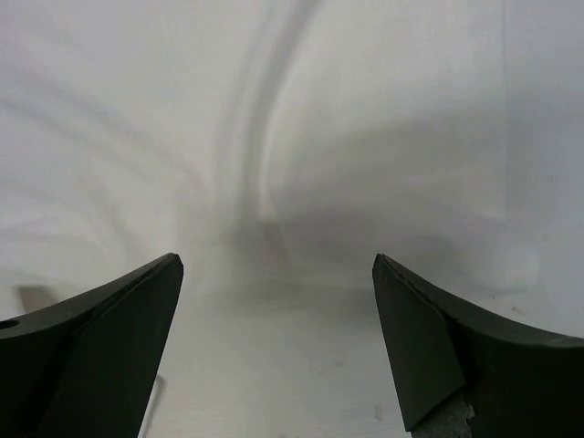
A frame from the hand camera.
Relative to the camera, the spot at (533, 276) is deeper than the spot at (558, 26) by 0.04 metres.
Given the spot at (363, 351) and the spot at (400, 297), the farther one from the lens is the spot at (363, 351).
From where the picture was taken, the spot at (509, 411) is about 0.06 metres away.
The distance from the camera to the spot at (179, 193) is 0.21 metres.
